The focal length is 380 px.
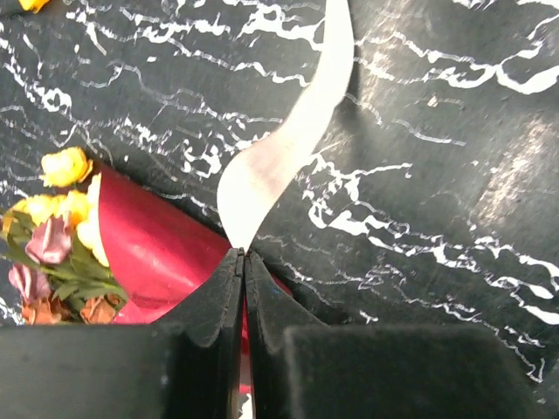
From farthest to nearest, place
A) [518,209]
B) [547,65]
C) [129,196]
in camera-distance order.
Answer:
[129,196] → [518,209] → [547,65]

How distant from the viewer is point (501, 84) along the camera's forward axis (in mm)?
274

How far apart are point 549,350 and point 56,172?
460 millimetres

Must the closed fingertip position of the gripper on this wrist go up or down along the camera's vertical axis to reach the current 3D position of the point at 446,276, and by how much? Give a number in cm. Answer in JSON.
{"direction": "down", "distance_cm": 3.4}

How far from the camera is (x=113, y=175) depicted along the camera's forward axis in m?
0.347

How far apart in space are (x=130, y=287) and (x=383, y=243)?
0.706 ft

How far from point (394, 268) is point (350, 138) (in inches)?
4.45

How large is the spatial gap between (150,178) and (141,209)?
0.067 m

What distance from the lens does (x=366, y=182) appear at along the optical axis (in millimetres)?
314

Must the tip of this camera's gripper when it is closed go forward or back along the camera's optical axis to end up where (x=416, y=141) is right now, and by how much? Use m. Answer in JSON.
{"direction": "forward", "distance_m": 0.149}

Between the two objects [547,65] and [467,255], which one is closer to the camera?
[547,65]

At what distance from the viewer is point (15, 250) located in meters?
0.326

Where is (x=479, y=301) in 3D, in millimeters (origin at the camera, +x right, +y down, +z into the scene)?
(155, 72, 305)

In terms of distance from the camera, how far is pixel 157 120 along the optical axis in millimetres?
362

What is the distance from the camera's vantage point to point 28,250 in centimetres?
31.9

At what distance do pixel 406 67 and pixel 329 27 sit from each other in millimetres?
67

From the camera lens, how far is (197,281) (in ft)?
0.964

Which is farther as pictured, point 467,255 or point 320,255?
point 320,255

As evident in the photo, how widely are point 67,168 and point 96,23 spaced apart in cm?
14.9

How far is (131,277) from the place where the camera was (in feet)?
0.999

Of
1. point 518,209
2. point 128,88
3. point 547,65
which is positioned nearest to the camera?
point 547,65

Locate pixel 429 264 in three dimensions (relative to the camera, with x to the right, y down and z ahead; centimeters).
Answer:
(11.9, 4.4, 31.1)

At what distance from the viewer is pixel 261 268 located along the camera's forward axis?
12.1 centimetres

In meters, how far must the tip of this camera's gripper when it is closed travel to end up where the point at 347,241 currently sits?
0.193

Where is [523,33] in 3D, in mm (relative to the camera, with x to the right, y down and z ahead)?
(163, -118, 265)

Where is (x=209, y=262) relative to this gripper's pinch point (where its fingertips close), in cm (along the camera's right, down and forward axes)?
(-4.4, 2.4, 15.9)

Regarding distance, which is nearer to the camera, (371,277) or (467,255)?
(467,255)
